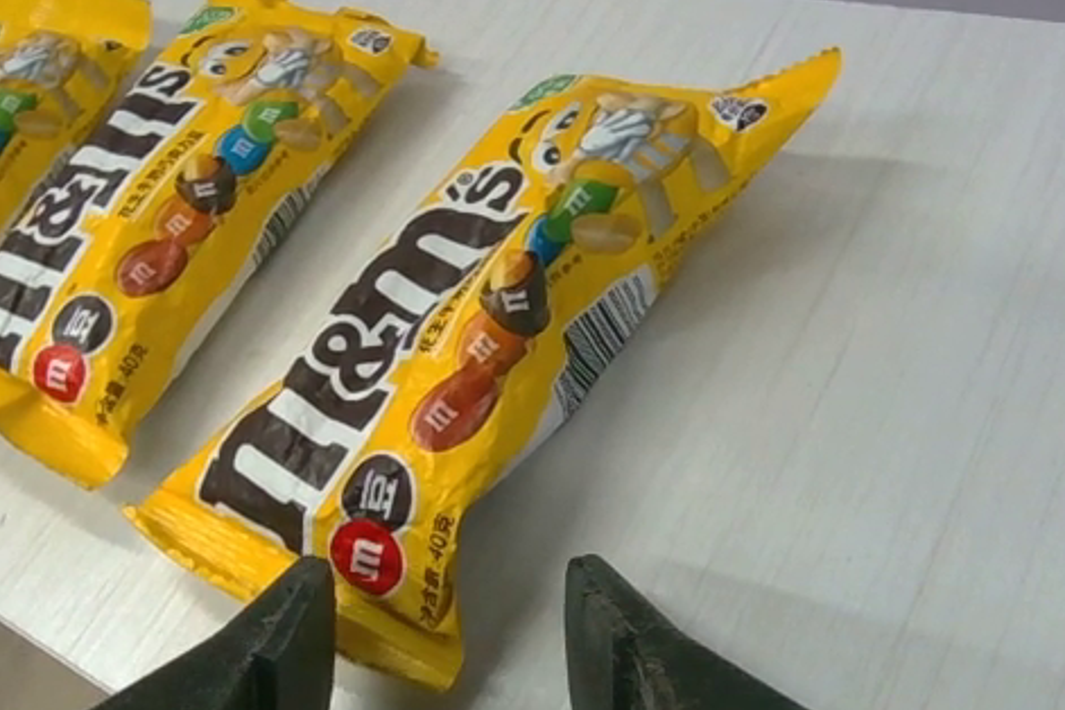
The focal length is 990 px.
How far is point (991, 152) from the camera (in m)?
0.18
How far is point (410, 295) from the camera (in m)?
0.16
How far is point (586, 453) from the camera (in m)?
0.17
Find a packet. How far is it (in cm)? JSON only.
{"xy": [66, 333], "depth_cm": 18.5}
